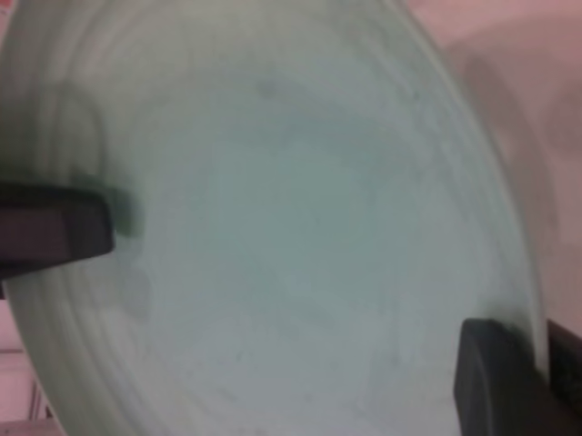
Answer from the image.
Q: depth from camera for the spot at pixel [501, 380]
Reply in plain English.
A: The camera sees the spot at pixel [501, 380] at a depth of 9.7 centimeters.
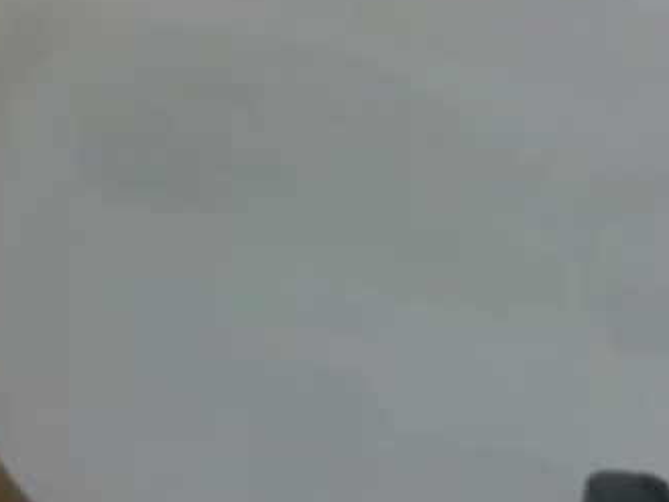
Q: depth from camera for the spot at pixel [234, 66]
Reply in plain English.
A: The camera sees the spot at pixel [234, 66] at a depth of 47.9 centimeters.
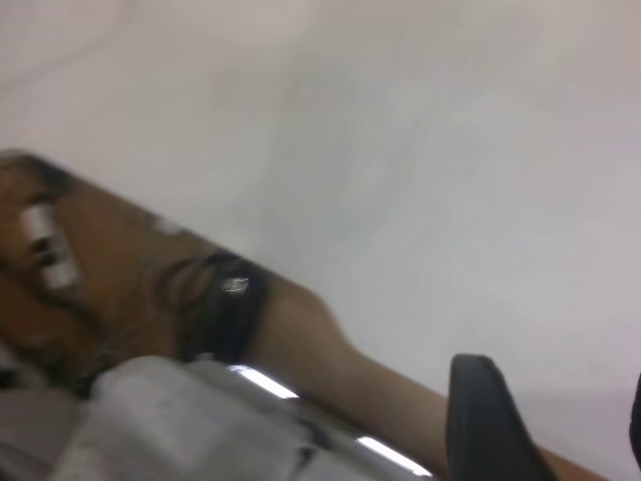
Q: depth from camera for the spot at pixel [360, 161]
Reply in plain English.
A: The camera sees the spot at pixel [360, 161] at a depth of 47.4 centimeters.
